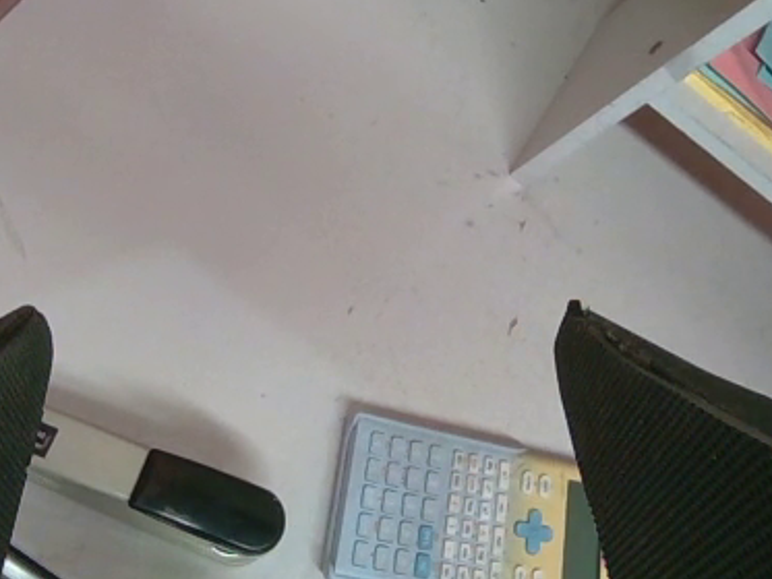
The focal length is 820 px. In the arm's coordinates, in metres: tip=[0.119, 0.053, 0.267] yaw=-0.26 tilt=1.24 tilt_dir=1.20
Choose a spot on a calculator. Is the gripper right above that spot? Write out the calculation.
Calculator: pixel (477, 517)
Going straight down, the gripper lands at: (143, 443)
Offset right in the image ≈ 0.164 m
Offset up in the image ≈ -0.034 m
Image right, in the arm's axes = (cos(yaw), sin(yaw)) = (cos(-0.26), sin(-0.26)) = (0.966, -0.257)
Image up, in the arm's axes = (-sin(yaw), cos(yaw)) = (0.257, 0.966)
Move = offset right * image right + offset up * image up = 0.164 * (0.966, -0.257) + (-0.034) * (0.257, 0.966) = (0.150, -0.075) m
Target = tip + move = (0.119, 0.053) + (0.150, -0.075) = (0.269, -0.022) m
Distance to move = sqrt(0.150^2 + (-0.075)^2) = 0.168 m
Lined up (within 0.02 m)? 0.168 >= 0.02, so no
